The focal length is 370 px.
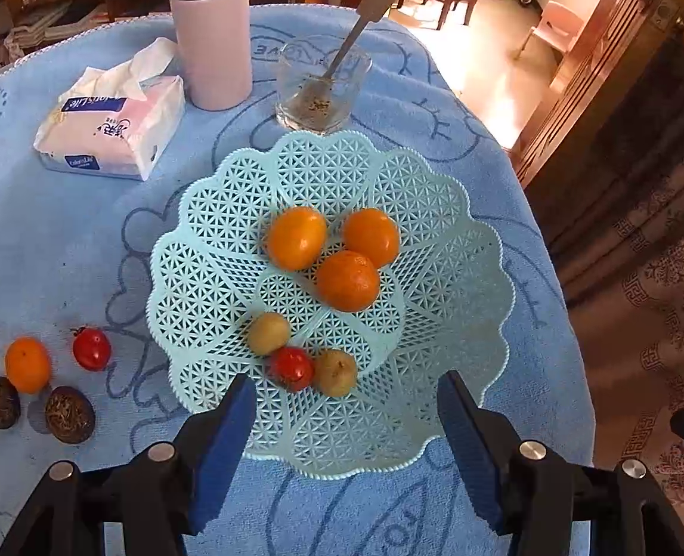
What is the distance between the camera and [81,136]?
0.228 m

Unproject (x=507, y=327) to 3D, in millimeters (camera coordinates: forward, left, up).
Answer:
(237, -116, -35)

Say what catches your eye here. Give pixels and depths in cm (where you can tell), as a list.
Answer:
- mandarin [348, 279]: 22.2 cm
- mint lattice basket [445, 368]

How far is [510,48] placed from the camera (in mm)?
2060

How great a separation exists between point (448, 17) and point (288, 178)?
2737mm

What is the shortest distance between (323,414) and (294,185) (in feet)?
0.515

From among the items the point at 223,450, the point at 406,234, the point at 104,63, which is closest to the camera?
the point at 223,450

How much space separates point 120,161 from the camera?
0.243m

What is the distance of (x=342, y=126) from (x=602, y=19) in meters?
1.260

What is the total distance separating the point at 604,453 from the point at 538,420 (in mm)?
513

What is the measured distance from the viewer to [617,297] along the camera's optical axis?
0.616m

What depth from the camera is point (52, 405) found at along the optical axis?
0.175 meters

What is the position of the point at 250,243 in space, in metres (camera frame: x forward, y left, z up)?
(0.249, 0.063, 0.024)

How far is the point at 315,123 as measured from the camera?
287 mm

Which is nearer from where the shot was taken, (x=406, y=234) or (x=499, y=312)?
(x=499, y=312)

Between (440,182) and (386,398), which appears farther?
(440,182)

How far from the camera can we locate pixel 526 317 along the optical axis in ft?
0.780

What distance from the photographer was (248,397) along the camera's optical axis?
10.8cm
